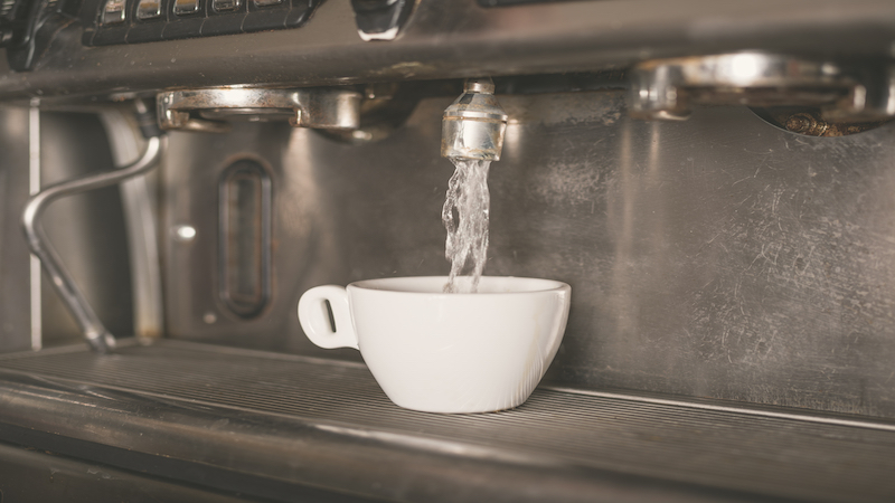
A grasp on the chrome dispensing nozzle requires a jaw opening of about 0.026 metres.
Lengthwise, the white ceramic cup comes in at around 0.104 metres.
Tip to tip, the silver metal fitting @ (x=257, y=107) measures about 0.088 metres.
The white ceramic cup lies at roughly 0.466 metres from the camera.
